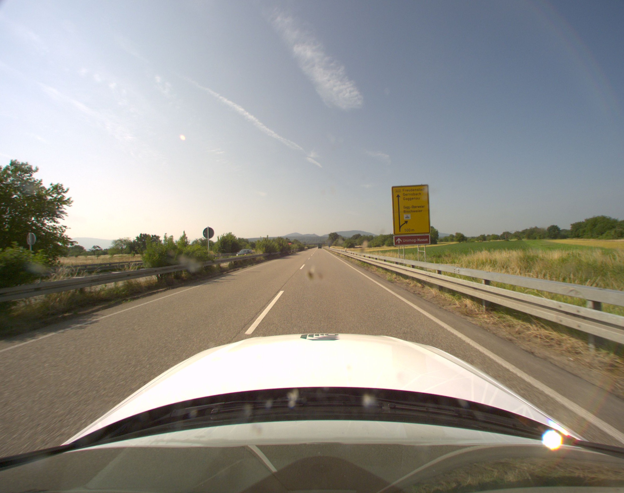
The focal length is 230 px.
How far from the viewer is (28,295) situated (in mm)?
5427

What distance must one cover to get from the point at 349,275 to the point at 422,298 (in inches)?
230

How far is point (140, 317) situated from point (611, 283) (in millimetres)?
15818

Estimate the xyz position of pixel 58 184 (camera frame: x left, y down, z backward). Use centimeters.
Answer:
(2465, -571, -2234)

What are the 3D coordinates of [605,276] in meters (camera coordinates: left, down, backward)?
(-13.19, 1.40, -10.67)

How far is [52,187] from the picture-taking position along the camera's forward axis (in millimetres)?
22250

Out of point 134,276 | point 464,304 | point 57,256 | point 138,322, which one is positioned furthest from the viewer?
point 57,256

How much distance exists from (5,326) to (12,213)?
990 inches

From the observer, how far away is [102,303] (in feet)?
23.4

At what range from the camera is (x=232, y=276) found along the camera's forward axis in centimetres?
1240

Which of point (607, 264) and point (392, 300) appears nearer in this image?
point (392, 300)

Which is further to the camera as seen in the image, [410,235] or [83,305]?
[410,235]

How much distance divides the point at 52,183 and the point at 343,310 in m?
31.4

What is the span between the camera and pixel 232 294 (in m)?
7.66

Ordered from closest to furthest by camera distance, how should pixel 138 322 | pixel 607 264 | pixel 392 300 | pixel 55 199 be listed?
pixel 138 322 < pixel 392 300 < pixel 607 264 < pixel 55 199

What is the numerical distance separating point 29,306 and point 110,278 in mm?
2063

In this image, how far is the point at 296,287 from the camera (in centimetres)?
886

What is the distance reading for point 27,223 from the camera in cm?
1966

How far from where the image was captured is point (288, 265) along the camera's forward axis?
1926cm

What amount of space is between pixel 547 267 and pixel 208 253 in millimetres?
19836

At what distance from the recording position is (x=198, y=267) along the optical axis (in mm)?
13114

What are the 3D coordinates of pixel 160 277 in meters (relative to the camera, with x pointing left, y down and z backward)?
(6.83, 1.40, -10.21)

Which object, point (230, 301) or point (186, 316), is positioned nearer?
point (186, 316)
